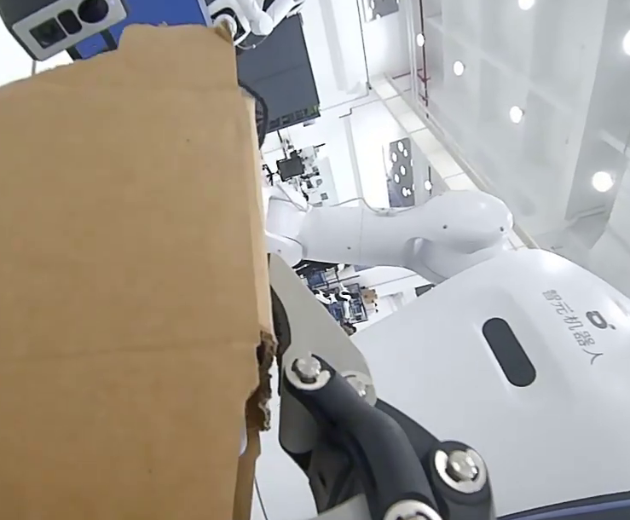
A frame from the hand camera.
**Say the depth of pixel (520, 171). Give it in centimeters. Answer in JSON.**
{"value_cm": 577.3}

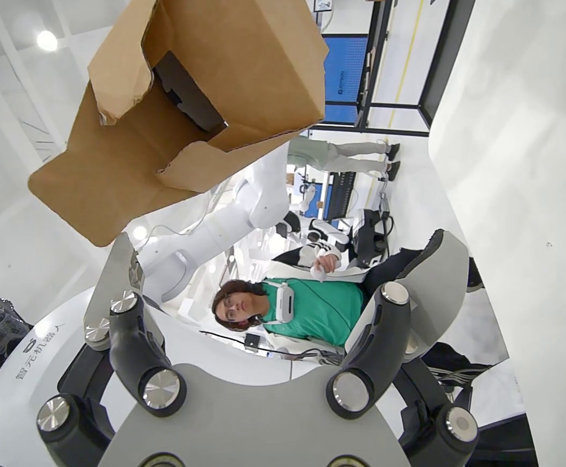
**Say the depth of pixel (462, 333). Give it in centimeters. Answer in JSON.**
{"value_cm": 143.9}

